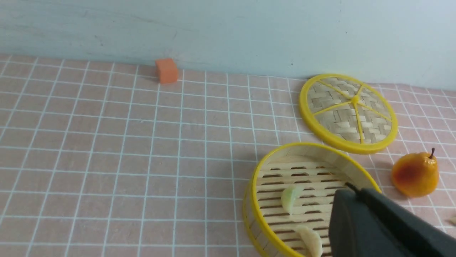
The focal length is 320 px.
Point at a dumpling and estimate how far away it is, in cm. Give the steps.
Pixel: (292, 192)
Opposite edges: (284, 209), (294, 186)
Size in the image = √((294 - 284)² + (209 - 186)²) = 25 px
Real size ≈ 4.1 cm
Depth = focal length × real size / size in the image = 320 × 4.1 / 25 = 52.5 cm
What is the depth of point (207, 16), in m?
0.619
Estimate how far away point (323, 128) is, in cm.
64.9
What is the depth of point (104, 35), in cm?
63.4
